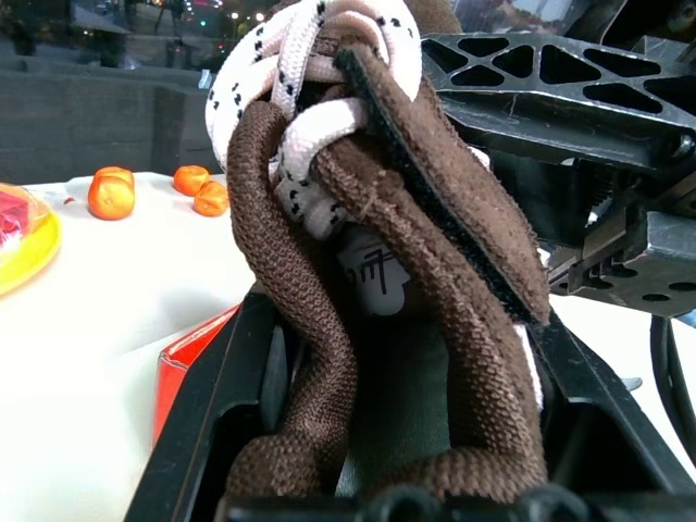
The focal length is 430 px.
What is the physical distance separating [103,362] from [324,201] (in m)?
0.276

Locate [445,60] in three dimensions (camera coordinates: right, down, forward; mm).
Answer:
(20, -43, 91)

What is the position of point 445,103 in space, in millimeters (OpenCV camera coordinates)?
(18, -30, 80)

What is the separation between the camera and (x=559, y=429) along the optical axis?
0.061 meters

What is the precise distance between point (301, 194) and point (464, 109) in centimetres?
3.8

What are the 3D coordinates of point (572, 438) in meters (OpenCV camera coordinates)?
(0.032, 0.025, 0.061)

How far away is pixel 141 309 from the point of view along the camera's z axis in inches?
13.31

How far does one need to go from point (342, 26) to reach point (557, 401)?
6.2cm

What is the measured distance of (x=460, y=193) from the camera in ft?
0.190

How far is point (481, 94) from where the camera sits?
79 mm

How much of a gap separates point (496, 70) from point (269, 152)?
0.166ft

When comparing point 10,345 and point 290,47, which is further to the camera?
point 10,345

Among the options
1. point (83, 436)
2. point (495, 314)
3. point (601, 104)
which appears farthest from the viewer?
point (83, 436)

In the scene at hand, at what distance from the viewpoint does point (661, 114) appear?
0.078 meters

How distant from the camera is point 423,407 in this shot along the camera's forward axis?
2.73 inches

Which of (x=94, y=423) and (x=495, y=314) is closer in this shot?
(x=495, y=314)

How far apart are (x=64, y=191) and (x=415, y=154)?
533mm

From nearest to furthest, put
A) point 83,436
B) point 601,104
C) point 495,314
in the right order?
1. point 495,314
2. point 601,104
3. point 83,436

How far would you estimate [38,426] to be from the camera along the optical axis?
0.759ft

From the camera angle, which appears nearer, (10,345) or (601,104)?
(601,104)

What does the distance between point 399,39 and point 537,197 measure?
5.6 centimetres

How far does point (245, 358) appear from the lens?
0.065m

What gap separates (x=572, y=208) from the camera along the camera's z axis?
10.1 centimetres
